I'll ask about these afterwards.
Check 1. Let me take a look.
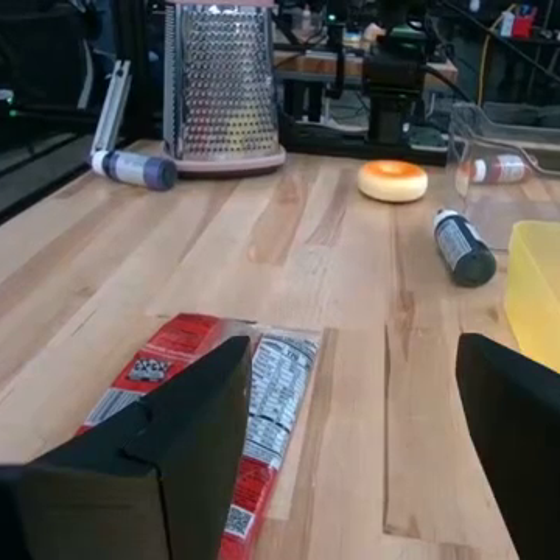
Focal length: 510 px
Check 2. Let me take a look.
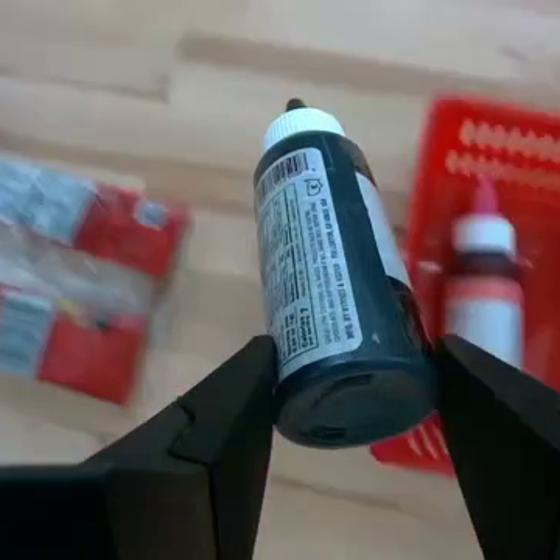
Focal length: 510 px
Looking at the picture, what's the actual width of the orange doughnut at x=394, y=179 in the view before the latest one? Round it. 3 inches
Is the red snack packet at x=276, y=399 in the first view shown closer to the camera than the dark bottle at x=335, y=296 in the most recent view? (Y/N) N
